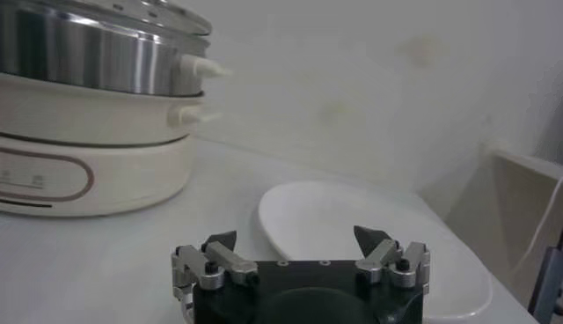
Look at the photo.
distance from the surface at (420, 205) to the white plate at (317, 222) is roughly 13 inches
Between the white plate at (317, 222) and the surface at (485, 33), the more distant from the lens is the surface at (485, 33).
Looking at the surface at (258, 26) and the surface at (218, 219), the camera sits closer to the surface at (218, 219).
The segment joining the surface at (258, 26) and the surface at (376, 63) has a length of 11 inches.
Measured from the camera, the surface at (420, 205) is 26 inches away.
